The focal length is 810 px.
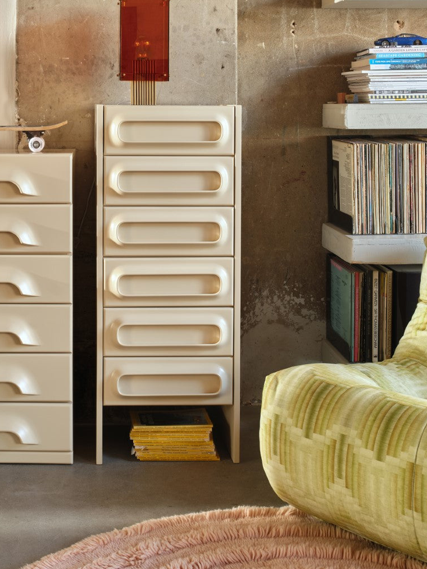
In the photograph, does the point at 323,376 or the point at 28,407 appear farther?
the point at 28,407

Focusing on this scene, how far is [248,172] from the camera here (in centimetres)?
303

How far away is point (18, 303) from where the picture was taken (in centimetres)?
249

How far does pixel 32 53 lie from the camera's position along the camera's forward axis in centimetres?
284

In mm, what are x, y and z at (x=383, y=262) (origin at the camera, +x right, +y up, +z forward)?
(563, 72, 2708)

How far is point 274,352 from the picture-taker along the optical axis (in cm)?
313

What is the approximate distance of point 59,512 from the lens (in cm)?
222

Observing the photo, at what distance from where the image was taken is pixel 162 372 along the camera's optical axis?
2547mm

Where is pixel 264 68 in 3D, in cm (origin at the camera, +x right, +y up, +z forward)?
(19, 79, 297)

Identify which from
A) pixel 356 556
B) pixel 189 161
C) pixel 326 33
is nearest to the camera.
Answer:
pixel 356 556

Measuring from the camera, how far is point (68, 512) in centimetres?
223

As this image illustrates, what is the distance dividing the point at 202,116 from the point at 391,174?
683mm

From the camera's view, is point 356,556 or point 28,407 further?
point 28,407

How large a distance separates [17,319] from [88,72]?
37.1 inches

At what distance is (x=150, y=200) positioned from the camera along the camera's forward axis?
8.21 feet

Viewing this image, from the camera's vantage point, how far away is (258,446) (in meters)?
2.75

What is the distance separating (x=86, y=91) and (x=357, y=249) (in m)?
1.10

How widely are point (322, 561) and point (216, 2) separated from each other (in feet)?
6.20

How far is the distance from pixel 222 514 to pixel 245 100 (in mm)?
1534

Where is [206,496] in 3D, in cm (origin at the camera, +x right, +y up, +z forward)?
(-2, -60, 233)

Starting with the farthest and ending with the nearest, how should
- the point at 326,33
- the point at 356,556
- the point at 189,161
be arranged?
the point at 326,33
the point at 189,161
the point at 356,556

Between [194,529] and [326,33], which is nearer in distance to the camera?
[194,529]

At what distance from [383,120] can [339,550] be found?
1401mm
